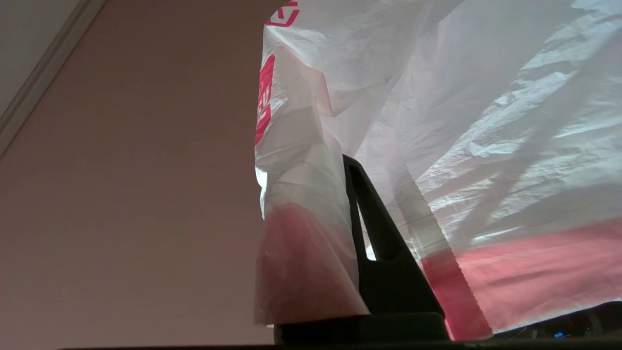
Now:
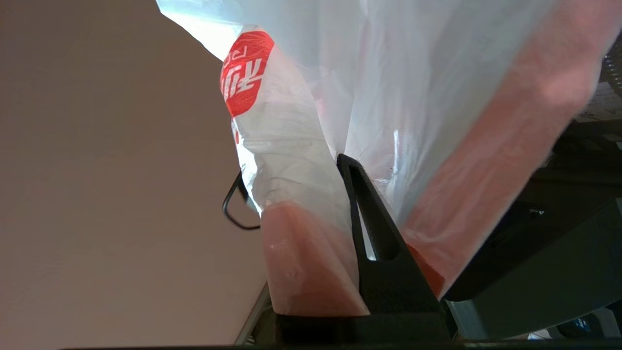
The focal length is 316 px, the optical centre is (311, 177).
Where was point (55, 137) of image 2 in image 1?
[247, 187]
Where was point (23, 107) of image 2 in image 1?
[231, 163]
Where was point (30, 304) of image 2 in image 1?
[213, 321]
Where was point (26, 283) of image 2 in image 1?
[213, 303]
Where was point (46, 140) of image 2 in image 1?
[241, 189]
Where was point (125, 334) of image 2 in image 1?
out of view
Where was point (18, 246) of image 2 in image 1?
[212, 271]
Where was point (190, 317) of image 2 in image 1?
out of view
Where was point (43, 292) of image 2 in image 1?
[223, 313]
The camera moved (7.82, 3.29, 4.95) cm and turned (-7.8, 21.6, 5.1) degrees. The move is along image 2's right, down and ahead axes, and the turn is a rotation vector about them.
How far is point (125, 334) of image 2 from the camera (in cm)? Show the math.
Same point in image 1: out of view, so can't triangulate
Estimated depth ≈ 69.1 cm
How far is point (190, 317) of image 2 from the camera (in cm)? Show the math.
Same point in image 1: out of view, so can't triangulate
Estimated depth ≈ 71.7 cm
